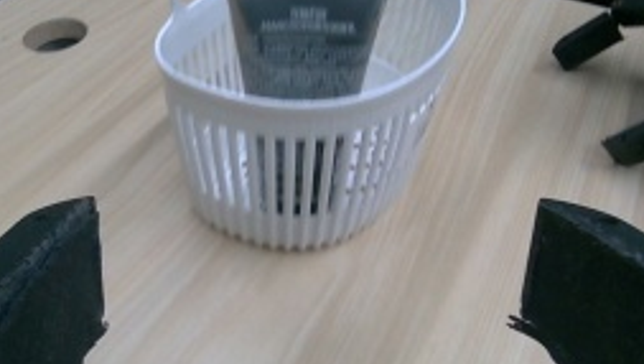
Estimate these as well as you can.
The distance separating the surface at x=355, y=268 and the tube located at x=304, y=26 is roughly 124mm.
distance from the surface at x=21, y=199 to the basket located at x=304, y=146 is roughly 179mm
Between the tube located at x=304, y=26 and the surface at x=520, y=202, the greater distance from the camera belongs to the surface at x=520, y=202.
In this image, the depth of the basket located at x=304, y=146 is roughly 225mm.
